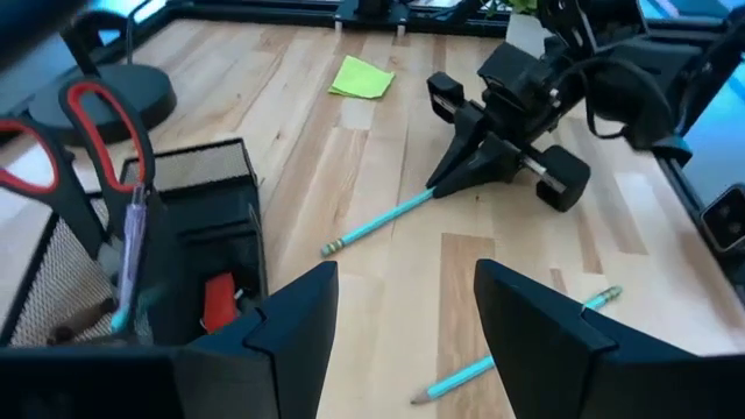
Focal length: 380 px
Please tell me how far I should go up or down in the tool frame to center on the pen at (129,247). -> You'd move 3.3cm down.
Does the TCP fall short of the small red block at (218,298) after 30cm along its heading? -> no
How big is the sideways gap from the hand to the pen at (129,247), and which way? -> It's 14.6cm to the left.
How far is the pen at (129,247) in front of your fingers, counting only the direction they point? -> 9.1cm ahead.
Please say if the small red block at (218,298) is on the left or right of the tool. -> Left, I think.
